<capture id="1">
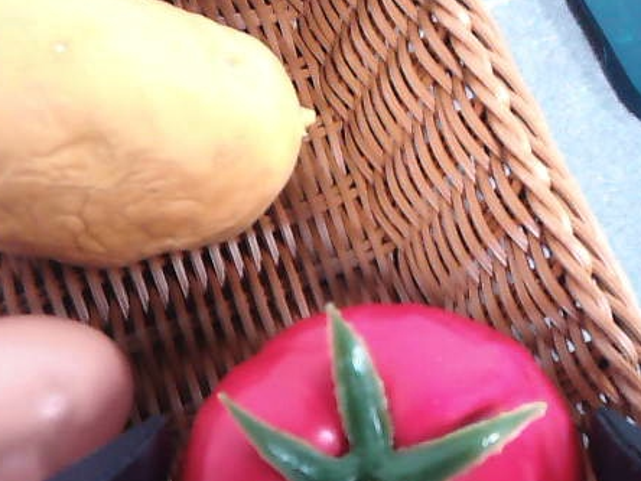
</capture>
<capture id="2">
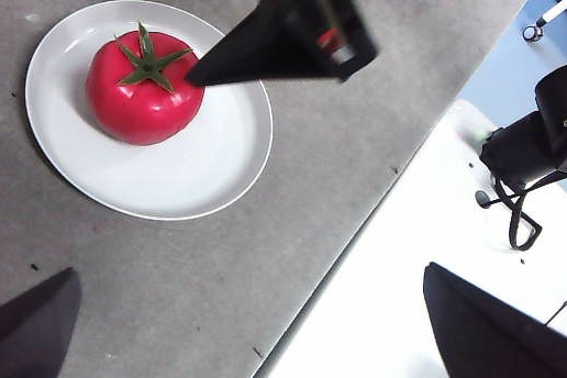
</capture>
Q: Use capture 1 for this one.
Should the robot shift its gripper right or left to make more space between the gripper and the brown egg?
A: Right.
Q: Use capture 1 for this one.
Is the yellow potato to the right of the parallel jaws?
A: No.
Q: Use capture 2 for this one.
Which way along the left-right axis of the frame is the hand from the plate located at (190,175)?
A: Right.
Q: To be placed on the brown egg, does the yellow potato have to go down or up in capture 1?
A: Down.
